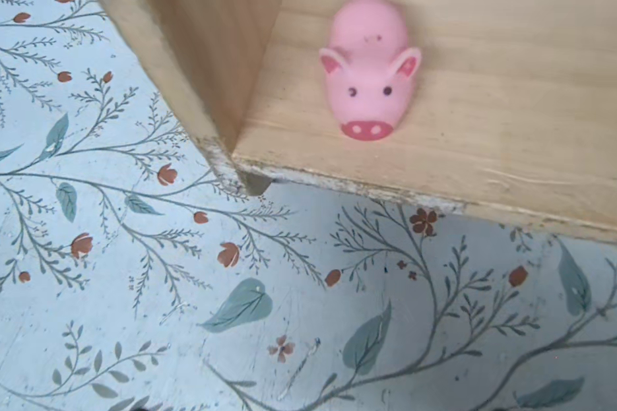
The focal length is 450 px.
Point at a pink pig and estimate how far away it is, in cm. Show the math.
Pixel: (371, 62)
Endpoints: (341, 130), (394, 6)
Apparent size = √((394 − 341)² + (130 − 6)²) = 135 px
Actual size ≈ 4.4 cm
Distance from the camera = focal length × actual size ÷ apparent size = 450 × 4.4 ÷ 135 = 14.7 cm
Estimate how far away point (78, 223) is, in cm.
23.3
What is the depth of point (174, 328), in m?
0.208
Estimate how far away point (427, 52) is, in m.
0.174
